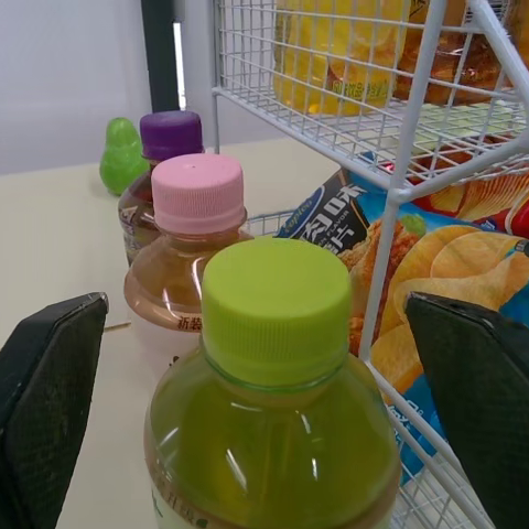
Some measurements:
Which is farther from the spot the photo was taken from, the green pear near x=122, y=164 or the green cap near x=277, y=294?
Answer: the green pear
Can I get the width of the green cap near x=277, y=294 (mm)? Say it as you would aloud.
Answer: twenty-six millimetres
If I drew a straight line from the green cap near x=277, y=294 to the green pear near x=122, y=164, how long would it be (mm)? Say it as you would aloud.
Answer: four hundred fifty-one millimetres
